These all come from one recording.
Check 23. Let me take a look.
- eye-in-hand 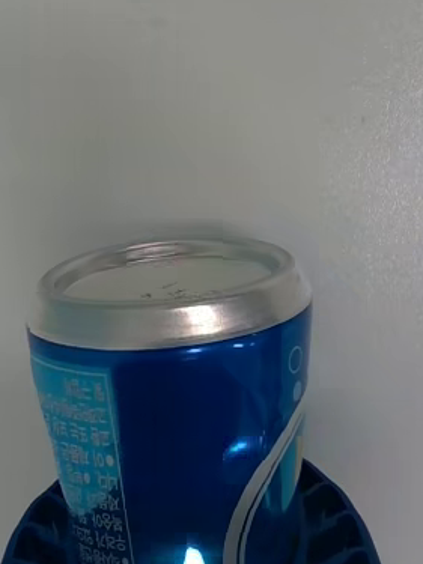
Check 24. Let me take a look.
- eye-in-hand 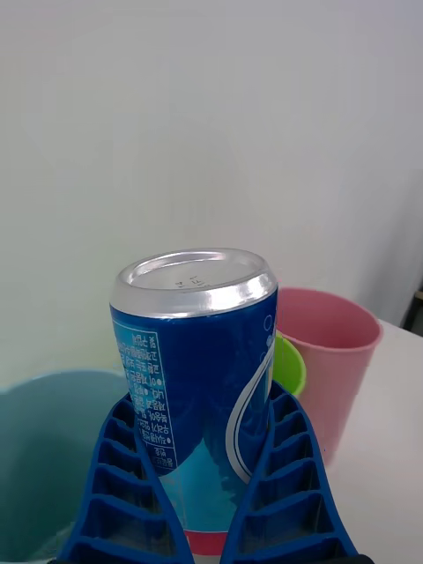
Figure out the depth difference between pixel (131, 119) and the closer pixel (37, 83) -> 6.4 cm
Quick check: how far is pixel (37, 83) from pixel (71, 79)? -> 3.3 cm
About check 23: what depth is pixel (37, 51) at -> 14.4 cm
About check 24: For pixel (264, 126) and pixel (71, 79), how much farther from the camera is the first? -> 17.3 cm
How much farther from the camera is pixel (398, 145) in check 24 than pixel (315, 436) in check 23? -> 63.1 cm
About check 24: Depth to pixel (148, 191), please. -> 41.6 cm
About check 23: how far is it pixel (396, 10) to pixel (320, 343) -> 7.4 cm
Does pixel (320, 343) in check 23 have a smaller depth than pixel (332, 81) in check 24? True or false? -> true
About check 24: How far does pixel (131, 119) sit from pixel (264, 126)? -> 21.3 cm
